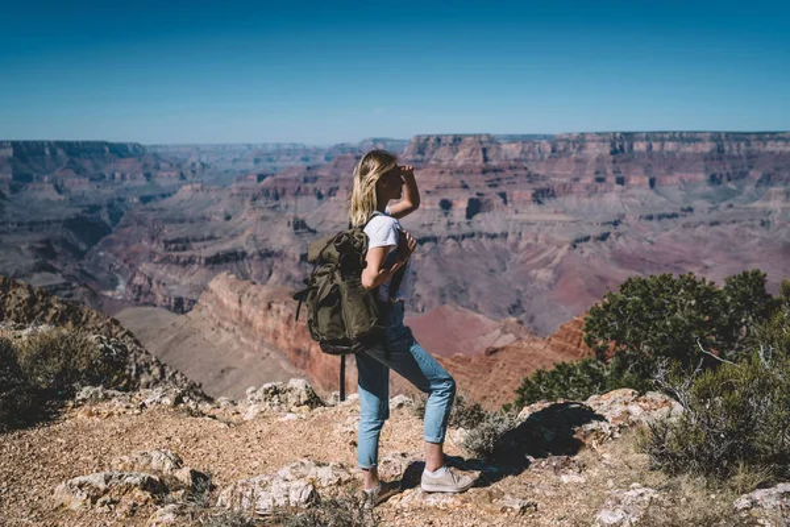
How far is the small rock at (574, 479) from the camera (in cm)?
392.6
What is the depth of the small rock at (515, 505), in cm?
340.8
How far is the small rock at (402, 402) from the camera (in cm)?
704.7
